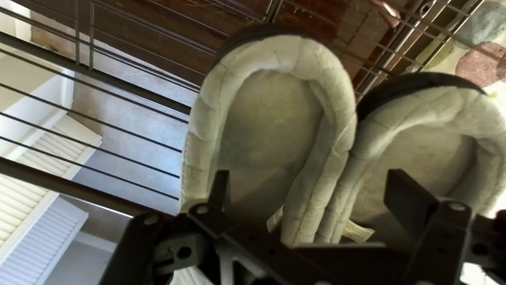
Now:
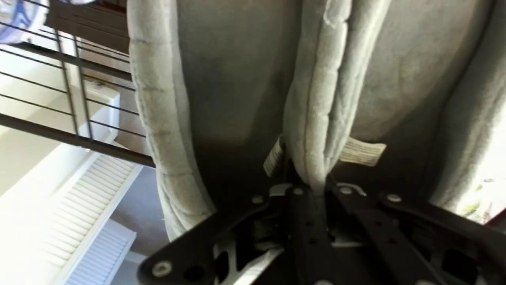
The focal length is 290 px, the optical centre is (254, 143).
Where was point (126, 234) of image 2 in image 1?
[76, 215]
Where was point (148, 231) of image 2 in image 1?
[100, 213]
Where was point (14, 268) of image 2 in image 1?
out of view
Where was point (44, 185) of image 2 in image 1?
out of view
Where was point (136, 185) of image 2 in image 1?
[89, 164]
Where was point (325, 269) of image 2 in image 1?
on the gripper
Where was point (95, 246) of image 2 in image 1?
[40, 226]
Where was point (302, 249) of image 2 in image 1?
on the gripper
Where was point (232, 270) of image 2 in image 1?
on the gripper
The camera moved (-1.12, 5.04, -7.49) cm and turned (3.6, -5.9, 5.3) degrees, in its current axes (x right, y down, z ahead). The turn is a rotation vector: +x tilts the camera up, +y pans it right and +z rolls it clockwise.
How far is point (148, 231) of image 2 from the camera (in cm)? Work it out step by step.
Same point in image 1: (100, 213)
Lens distortion: small
With the camera's turn undone = (100, 213) rotated by (-3.6, 5.9, -5.3) degrees = (142, 241)
Parallax in y = 241 - 231 = 10 px
Pixels from centre = 241 - 143 = 98 px
Depth = (focal length * move down - pixels from centre * move ahead) / parallax = (290 * 5.04 - 98 * (-7.49)) / 10 = (1461.6 - (-734.02)) / 10 = 2195.62 / 10 = 219.6 cm
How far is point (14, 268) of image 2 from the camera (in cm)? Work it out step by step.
Same point in image 1: out of view, so can't triangulate
Depth ≈ 111.2 cm
